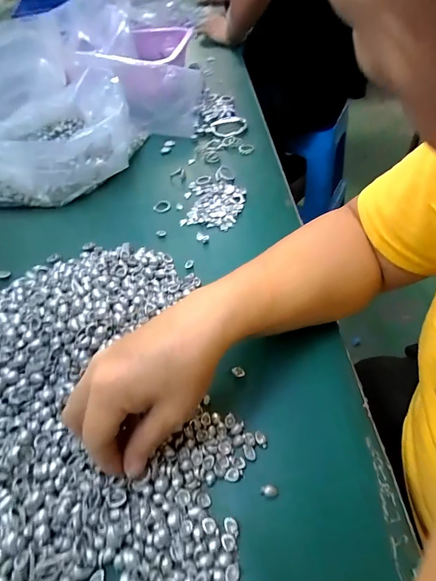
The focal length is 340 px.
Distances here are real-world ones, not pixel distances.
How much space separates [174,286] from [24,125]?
0.336 meters

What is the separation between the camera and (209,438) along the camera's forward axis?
0.254 m

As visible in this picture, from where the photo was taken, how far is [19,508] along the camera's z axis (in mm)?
230

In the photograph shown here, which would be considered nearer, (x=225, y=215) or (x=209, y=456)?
(x=209, y=456)

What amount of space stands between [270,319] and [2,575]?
0.221 metres

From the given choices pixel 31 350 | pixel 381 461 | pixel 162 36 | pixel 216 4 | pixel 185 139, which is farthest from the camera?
pixel 216 4

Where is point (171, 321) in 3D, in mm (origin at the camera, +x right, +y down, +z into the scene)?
(-30, 20, 225)

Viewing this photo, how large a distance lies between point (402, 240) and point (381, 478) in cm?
17.2

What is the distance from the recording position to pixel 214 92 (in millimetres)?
634

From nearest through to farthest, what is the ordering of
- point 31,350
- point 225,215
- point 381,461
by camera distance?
point 381,461, point 31,350, point 225,215

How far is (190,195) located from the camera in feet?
1.496

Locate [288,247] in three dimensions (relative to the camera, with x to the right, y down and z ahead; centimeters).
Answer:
(6.1, -3.7, 29.2)

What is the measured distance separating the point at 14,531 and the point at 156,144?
19.49 inches

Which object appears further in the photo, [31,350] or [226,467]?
[31,350]

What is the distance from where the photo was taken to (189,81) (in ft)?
1.734

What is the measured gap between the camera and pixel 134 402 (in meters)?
0.204

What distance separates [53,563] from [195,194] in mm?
389

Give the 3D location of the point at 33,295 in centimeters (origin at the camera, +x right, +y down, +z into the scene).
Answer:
(-18.0, 0.5, 34.3)

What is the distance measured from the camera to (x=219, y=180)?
1.534ft

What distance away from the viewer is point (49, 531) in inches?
8.83

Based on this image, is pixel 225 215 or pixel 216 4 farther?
pixel 216 4

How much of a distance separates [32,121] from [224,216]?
0.997ft

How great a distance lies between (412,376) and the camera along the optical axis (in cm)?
37.2
